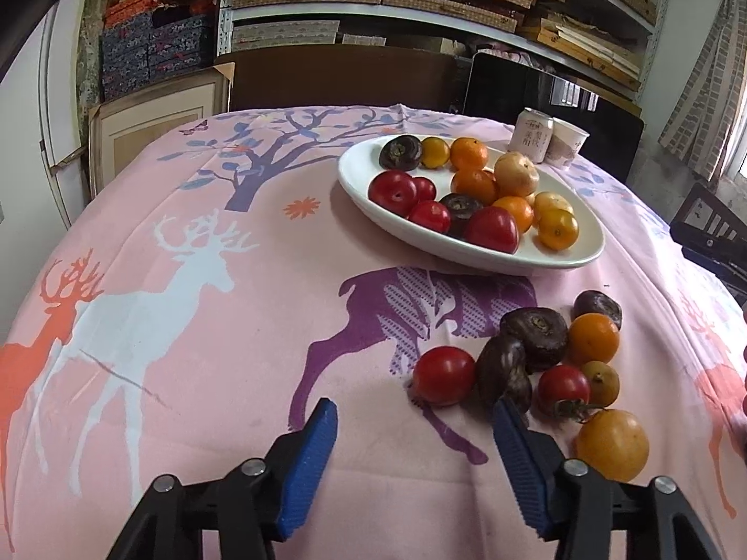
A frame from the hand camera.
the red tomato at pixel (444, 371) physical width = 3 centimetres
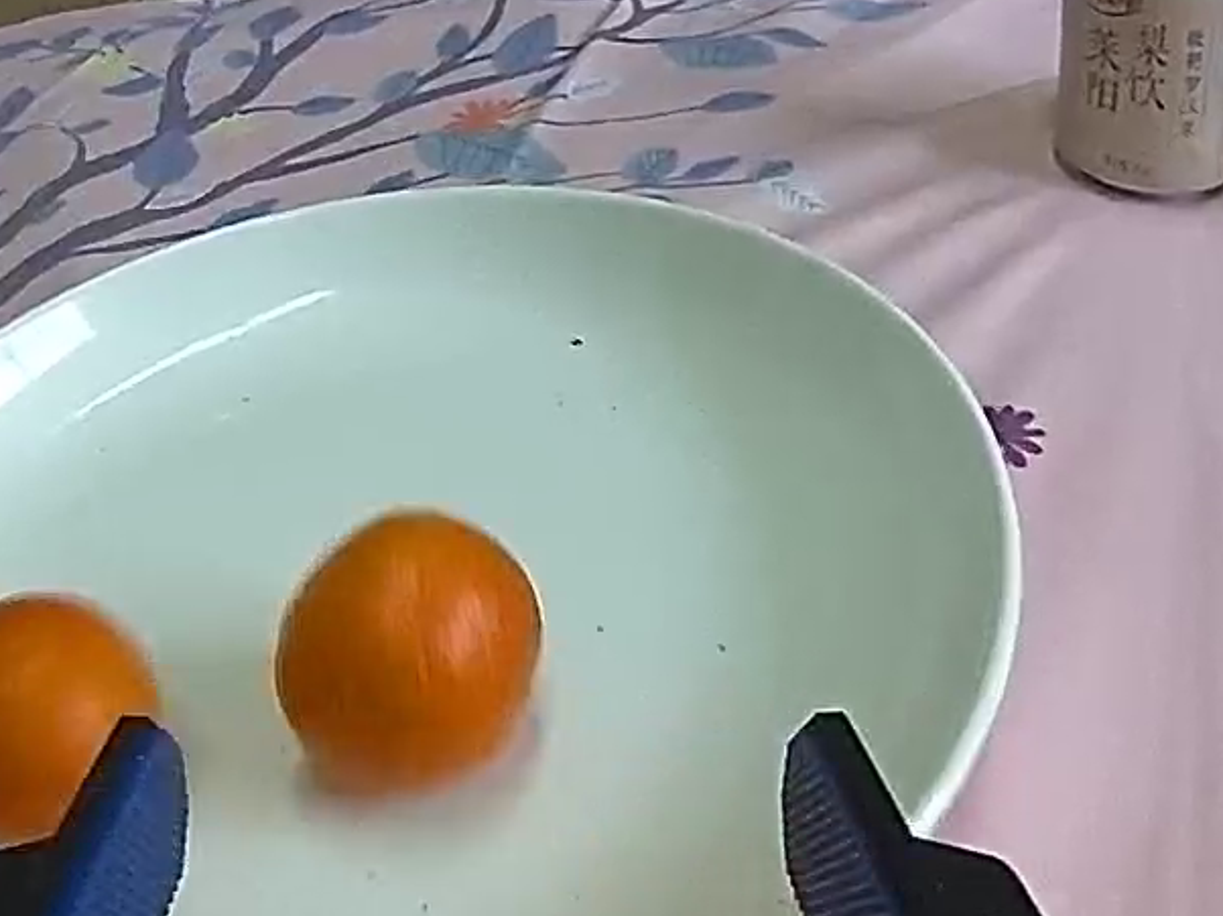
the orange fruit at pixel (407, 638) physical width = 5 centimetres
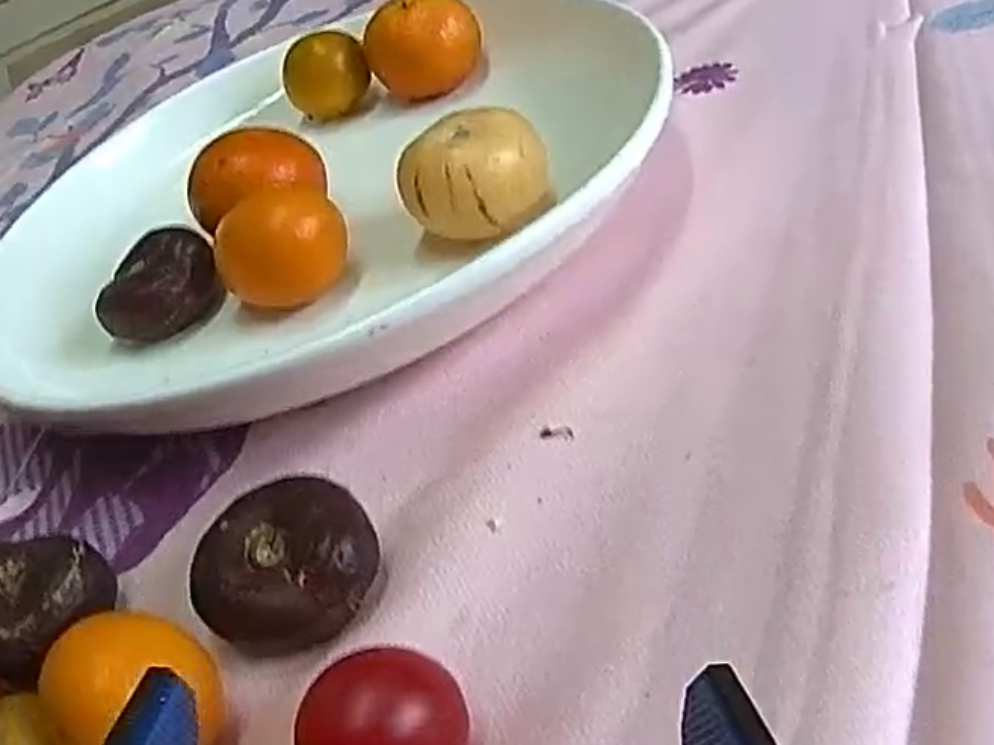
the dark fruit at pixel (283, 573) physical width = 4 centimetres
